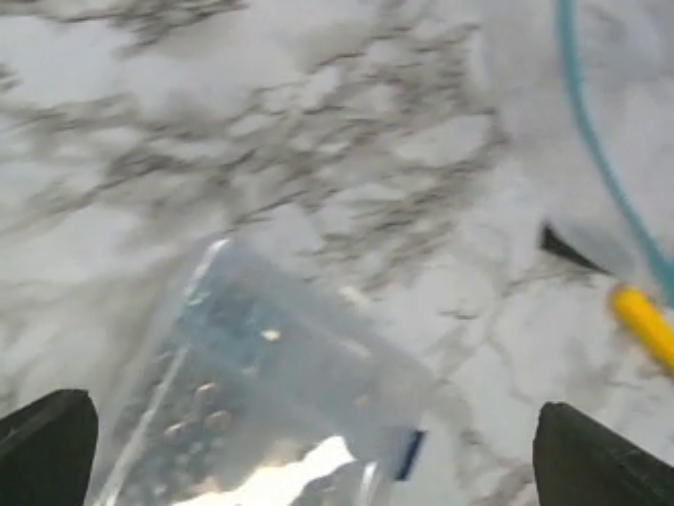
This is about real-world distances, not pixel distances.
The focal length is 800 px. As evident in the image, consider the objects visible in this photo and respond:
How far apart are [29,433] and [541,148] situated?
1.439ft

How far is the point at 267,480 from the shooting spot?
14.86 inches

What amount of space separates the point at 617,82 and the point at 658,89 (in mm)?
43

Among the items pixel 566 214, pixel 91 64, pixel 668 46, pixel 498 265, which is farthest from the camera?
pixel 668 46

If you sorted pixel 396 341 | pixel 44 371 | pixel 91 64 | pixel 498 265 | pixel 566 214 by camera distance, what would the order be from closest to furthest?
pixel 44 371
pixel 91 64
pixel 396 341
pixel 498 265
pixel 566 214

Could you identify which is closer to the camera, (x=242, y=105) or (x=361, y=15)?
(x=242, y=105)

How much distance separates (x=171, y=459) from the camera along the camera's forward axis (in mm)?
355

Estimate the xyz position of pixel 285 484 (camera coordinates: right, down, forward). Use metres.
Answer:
(-0.025, 0.113, 0.383)

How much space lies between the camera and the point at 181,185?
15.03 inches

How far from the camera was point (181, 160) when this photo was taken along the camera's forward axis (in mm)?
384

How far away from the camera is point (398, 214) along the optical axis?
445 millimetres

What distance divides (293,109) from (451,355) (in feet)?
0.53

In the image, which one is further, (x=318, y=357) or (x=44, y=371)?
(x=318, y=357)

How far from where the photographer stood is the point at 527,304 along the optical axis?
0.49 meters

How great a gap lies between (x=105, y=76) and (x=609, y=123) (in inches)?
13.27

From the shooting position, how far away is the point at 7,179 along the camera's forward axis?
0.34 metres

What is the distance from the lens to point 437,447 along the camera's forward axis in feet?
1.44

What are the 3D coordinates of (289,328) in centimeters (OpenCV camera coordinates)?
(-2.3, 3.8, 39.5)

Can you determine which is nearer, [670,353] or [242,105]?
[242,105]

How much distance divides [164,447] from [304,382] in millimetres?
77

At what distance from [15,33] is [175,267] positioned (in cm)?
12.1

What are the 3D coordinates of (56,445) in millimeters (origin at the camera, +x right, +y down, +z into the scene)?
(-46, 31, 129)

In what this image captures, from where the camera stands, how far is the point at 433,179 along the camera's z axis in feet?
1.51
